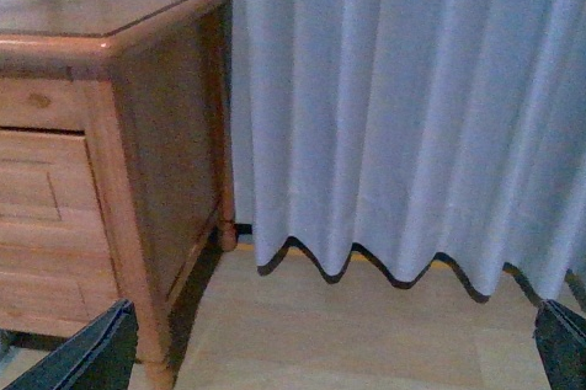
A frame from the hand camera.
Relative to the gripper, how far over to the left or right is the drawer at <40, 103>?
That's 9.2 inches left.

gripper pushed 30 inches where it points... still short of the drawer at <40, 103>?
nope

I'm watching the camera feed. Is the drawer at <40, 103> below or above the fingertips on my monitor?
In the image, the drawer at <40, 103> is above the fingertips.

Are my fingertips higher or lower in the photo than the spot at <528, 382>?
The fingertips are higher in the photo.

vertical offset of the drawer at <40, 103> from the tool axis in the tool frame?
Shift 2.6 inches down.

